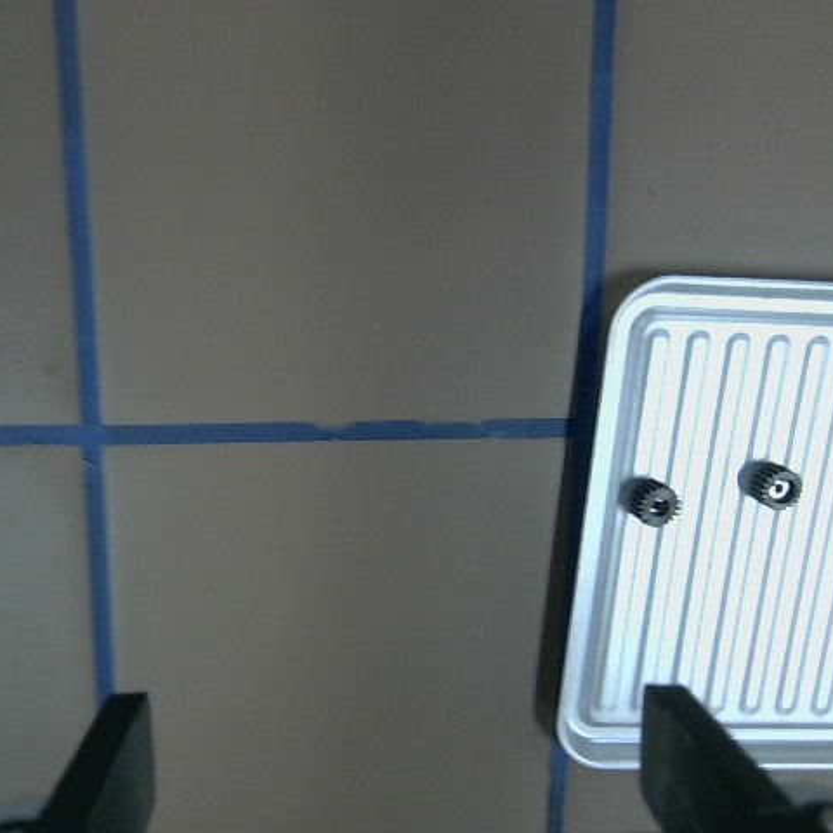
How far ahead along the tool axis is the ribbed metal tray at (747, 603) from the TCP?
25.9 cm
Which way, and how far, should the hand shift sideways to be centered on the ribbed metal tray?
20.6 cm to the right
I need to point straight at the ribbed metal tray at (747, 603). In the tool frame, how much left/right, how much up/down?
20.6 cm to the right and 6.9 cm down
